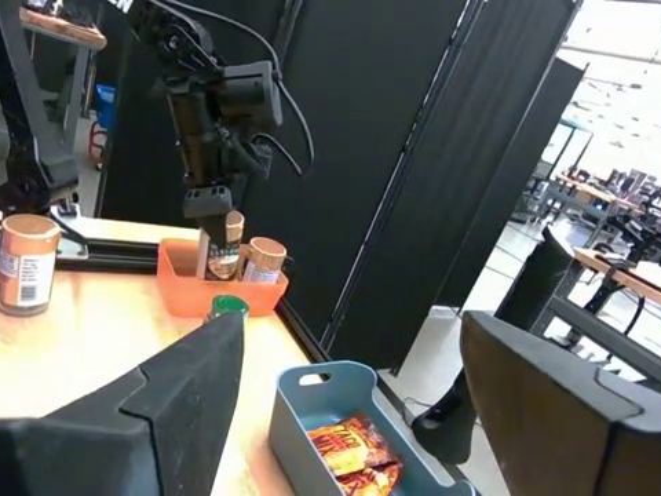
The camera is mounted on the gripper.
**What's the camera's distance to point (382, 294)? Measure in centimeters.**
193.3 cm.

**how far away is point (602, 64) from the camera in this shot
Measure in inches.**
182.8 in.

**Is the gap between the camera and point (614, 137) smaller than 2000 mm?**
Nope.

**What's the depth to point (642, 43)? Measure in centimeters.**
449.7 cm.

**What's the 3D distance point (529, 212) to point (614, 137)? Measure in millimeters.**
1072 mm.

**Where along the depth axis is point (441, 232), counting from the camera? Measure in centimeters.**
192.1 cm.

